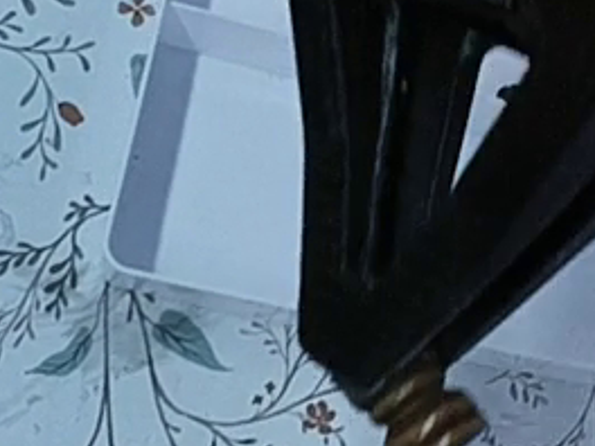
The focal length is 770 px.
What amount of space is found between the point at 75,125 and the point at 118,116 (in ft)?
0.056

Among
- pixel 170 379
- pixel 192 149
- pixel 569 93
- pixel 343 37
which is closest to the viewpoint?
pixel 569 93

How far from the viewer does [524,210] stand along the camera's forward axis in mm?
95

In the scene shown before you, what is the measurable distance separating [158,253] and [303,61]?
17.0cm

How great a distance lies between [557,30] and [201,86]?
226mm

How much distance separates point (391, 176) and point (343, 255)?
1.5cm

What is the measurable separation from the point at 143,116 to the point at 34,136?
0.042 m

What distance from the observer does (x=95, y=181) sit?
27.8 cm

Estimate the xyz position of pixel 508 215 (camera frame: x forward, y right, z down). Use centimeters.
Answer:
(9.6, 2.7, -0.1)

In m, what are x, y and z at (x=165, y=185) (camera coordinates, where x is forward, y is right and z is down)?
(0.283, -0.049, -0.014)

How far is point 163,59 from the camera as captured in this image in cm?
29.5

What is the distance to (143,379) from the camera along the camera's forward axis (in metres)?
0.265

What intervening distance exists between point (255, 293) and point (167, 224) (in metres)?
0.042

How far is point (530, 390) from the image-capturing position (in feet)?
1.030

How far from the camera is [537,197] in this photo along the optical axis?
0.094 metres

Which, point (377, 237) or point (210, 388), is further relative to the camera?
point (210, 388)

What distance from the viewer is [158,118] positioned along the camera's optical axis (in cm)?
28.9

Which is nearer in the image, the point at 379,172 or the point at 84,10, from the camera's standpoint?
the point at 379,172

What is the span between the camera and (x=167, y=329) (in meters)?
0.273

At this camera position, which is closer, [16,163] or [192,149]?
[16,163]

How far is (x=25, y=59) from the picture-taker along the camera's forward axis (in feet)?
0.920

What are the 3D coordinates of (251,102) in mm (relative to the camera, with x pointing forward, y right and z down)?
(303, -18, -48)

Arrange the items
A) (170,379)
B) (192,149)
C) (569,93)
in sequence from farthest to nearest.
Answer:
(192,149)
(170,379)
(569,93)
